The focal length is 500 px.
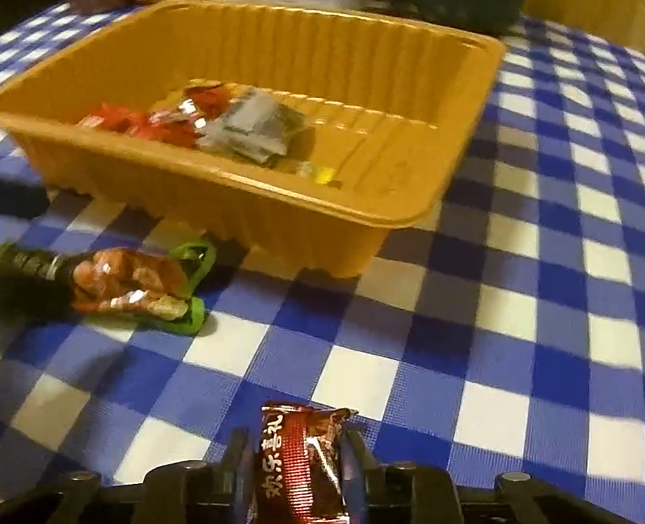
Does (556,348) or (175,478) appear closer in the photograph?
(175,478)

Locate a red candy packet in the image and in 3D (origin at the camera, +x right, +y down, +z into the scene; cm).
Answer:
(298,487), at (-0.6, 5.9, 12.4)

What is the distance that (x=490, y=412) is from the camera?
0.593 ft

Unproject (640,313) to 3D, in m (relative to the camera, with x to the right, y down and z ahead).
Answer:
(0.160, 0.021, 0.219)

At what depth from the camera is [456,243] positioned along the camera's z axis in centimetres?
24.9

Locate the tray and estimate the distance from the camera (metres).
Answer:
(230,211), 0.222 metres

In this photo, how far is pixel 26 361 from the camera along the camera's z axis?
0.19 m

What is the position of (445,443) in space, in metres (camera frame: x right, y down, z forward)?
(0.045, 0.064, 0.172)

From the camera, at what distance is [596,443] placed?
0.17m

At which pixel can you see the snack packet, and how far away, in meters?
(135, 280), 0.200 meters

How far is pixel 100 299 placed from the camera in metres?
0.20

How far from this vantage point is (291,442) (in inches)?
5.20

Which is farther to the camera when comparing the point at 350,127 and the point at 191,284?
the point at 350,127

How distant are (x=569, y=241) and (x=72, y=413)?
0.837 feet

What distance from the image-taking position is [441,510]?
7.3 centimetres

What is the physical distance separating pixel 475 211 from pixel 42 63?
0.947 feet

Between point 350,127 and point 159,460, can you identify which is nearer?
point 159,460

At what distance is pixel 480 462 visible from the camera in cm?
16.6

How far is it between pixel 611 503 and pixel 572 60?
0.47 metres

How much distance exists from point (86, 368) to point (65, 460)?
4.2 centimetres
